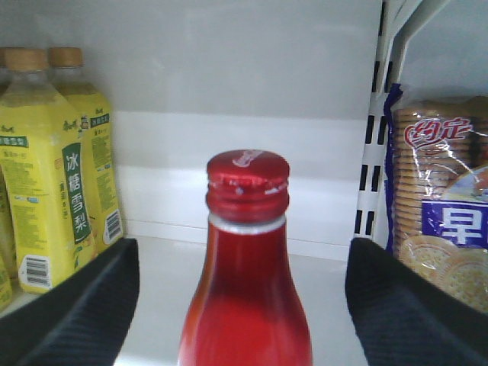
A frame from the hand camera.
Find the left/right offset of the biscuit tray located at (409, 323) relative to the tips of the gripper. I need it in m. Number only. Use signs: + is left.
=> -0.035
